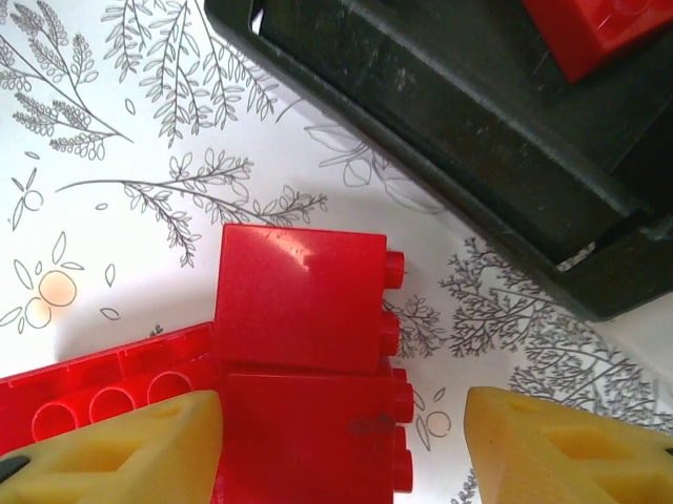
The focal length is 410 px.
From the black container located at <442, 137>, how far is the table located at <95, 221>?
[1] 53.2 cm [2] 116.6 cm [3] 24.2 cm [4] 11.0 cm
Answer:
[4] 11.0 cm
Give me the range from the camera to the red legos located at <300, 305>.
[1] 6.4 cm [2] 4.4 cm [3] 9.4 cm
Answer:
[3] 9.4 cm
which one is more distant the table located at <95, 221> or the black container located at <442, 137>
[1] the table [2] the black container
Answer:
[1] the table
How far are the surface at <513, 207> and the red legos located at <300, 305> from each other?
[1] 2.4 cm [2] 11.0 cm [3] 5.1 cm [4] 1.1 cm
Answer:
[3] 5.1 cm
In this photo, does the surface at <125, 164> lie less than 30 cm from the point the shot was taken from?
[1] No [2] Yes
Answer:
[2] Yes
